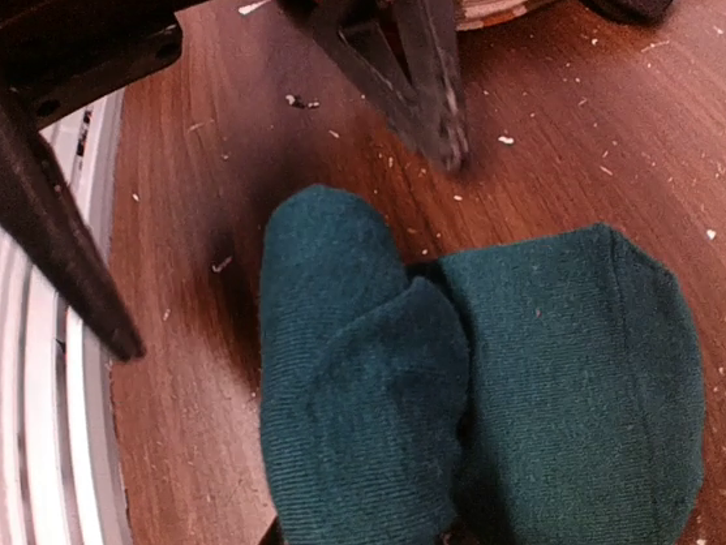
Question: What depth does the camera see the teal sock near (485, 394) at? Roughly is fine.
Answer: 9 centimetres

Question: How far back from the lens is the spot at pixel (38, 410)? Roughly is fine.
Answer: 14 centimetres

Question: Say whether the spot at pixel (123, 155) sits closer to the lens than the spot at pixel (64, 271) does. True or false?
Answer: false

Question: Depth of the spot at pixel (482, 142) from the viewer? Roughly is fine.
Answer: 14 centimetres

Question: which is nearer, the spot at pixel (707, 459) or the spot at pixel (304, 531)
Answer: the spot at pixel (304, 531)

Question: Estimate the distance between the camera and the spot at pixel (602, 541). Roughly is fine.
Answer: 7 centimetres

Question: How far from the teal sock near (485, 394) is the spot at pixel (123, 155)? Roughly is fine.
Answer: 19 centimetres

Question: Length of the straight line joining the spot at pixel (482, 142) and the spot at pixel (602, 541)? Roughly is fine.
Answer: 12 centimetres

